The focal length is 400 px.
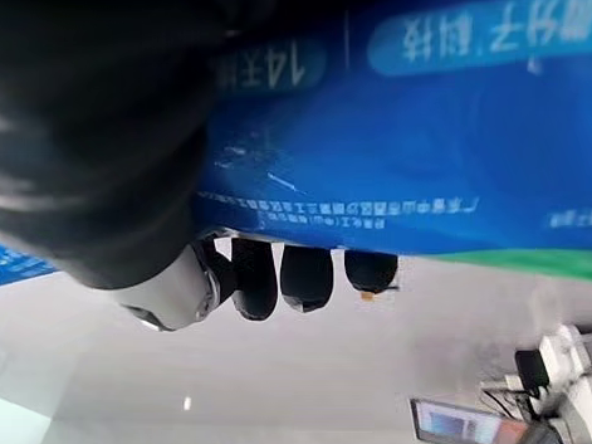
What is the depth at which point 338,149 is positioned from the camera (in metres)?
0.081

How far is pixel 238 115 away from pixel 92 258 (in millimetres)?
41

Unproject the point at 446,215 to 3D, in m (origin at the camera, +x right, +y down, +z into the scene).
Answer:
(0.029, -0.001, 0.078)

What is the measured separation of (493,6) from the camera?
0.069 m

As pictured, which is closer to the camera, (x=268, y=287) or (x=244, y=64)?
(x=244, y=64)

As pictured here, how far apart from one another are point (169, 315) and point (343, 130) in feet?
0.212

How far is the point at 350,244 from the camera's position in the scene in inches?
3.49

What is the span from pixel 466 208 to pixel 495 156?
0.011 metres

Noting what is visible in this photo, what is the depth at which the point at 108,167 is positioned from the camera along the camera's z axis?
0.063m

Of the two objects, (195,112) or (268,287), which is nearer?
(195,112)

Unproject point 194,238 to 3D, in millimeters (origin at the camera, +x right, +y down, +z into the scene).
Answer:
(-25, 4, 96)

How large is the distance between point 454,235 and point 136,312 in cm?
7.9

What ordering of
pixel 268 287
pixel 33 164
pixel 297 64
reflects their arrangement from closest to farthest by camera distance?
pixel 33 164
pixel 297 64
pixel 268 287

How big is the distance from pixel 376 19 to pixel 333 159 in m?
0.025

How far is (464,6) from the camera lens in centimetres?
7.1

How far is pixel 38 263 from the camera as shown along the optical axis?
0.133 meters

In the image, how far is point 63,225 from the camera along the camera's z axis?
0.222 ft

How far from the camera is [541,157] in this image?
6.8 centimetres

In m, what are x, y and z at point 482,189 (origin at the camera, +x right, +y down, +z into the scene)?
(0.033, -0.005, 0.074)

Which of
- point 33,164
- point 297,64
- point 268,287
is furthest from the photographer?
point 268,287

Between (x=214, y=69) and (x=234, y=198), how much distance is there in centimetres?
2.7

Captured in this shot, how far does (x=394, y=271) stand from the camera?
14.1cm
